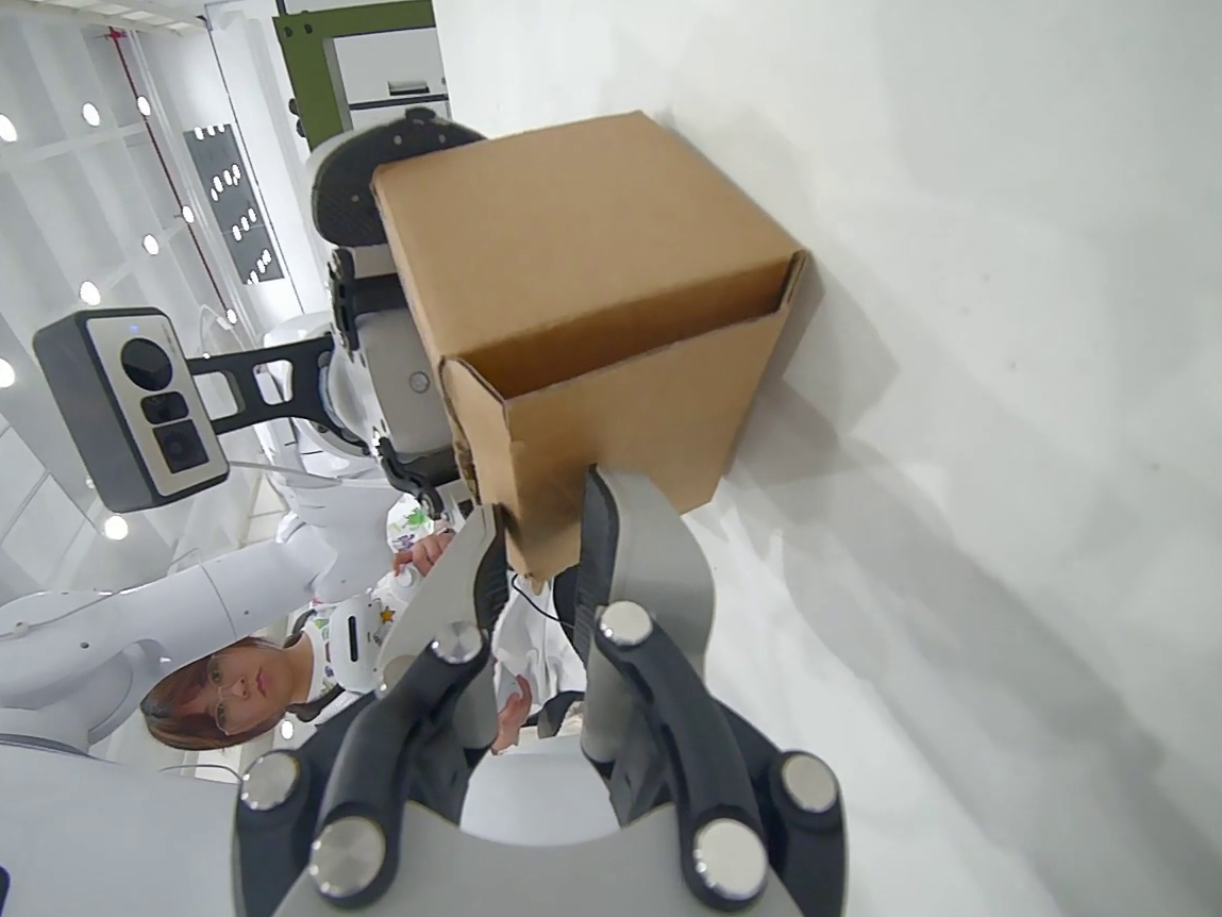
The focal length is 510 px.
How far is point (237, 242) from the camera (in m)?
5.929
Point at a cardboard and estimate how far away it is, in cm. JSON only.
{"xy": [598, 292], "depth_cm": 10.1}
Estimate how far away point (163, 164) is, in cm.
546.7
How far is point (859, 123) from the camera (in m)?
0.084
